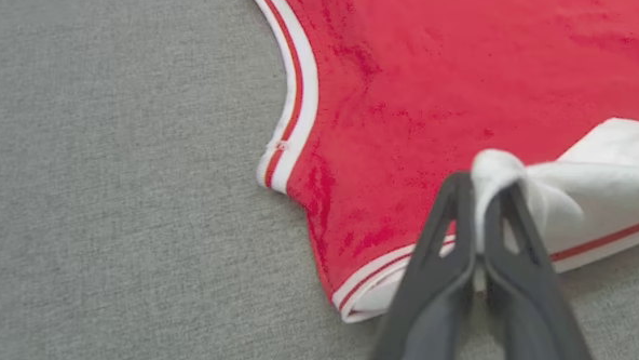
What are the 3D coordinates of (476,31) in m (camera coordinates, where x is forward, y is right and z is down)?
(0.278, 0.085, -0.083)

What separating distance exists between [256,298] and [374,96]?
0.10m

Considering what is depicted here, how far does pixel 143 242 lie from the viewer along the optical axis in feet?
0.73

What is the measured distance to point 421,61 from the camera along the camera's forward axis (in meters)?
0.26

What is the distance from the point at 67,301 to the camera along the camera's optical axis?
0.21 m

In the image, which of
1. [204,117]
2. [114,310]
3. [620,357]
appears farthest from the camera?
[204,117]

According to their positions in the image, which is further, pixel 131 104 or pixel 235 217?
pixel 131 104

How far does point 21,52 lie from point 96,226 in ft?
0.41

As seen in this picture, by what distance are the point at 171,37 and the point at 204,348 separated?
0.17 m

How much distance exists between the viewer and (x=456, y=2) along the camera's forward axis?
0.976 feet

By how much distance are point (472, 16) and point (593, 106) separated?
9.2cm

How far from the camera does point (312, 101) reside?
0.840 ft

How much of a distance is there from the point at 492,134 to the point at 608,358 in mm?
103

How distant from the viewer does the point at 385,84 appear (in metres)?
0.25

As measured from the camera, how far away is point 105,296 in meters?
0.21

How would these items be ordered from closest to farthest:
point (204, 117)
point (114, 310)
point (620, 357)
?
point (620, 357), point (114, 310), point (204, 117)

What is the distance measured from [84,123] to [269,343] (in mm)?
138

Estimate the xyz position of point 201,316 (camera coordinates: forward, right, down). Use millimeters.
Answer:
(204, -40, 48)

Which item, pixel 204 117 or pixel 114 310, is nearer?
pixel 114 310

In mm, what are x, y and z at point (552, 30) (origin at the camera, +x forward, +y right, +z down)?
(272, 128, -84)

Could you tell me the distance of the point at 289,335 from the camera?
195 millimetres

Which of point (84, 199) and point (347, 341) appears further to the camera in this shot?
point (84, 199)

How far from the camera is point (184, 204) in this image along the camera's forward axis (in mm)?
232
